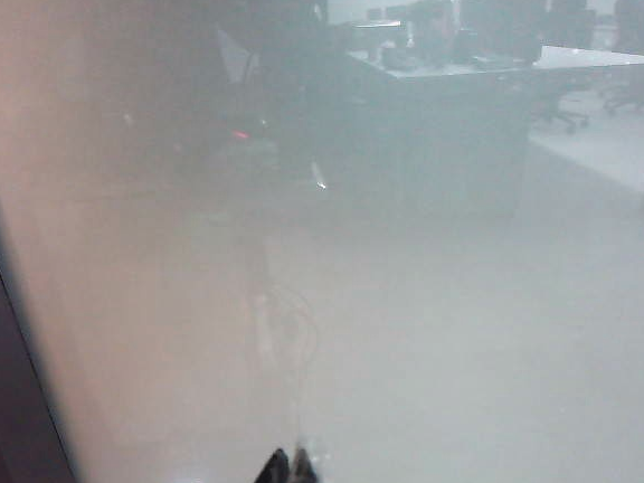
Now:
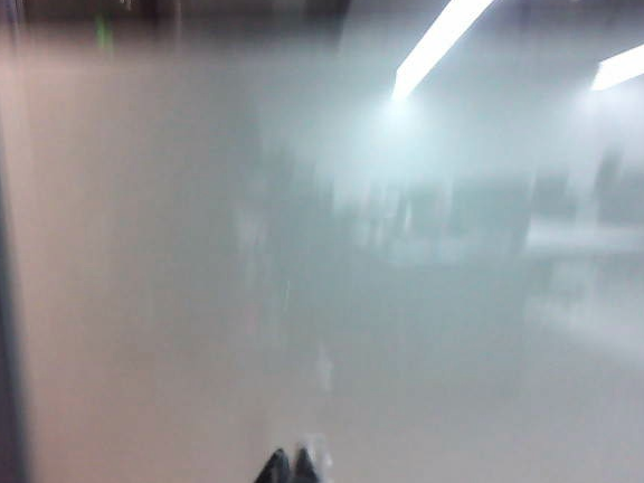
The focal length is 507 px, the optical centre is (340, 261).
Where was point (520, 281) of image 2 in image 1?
[559, 20]
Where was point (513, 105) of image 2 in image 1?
out of view
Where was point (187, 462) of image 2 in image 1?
[170, 234]
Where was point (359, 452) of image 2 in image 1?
[356, 227]
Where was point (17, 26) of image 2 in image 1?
out of view
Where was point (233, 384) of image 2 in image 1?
[213, 148]
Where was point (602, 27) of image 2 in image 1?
out of view
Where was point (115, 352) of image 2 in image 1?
[71, 107]
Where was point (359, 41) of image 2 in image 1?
out of view
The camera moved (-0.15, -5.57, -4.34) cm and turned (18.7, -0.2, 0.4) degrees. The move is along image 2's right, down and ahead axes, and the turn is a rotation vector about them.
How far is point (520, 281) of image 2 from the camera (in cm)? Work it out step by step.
Match in image 1: (559, 20)
Lens distortion: small
With the camera's turn undone = (559, 20) rotated by (-18.7, 0.2, -0.4) degrees = (540, 200)
Shift in y = 200 - 281 = -81 px
Pixels from centre = 200 - 261 = -61 px
Depth = (focal length · move down - pixels from centre · move ahead) / shift = (507 · (-5.57) - (-61) · (-4.34)) / (-81) = (-2823.99 - 264.74) / (-81) = -3088.73 / (-81) = 38.1 cm
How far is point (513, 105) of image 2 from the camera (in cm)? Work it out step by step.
Match in image 1: out of view, so can't triangulate
Depth by eye ≈ 37.8 cm
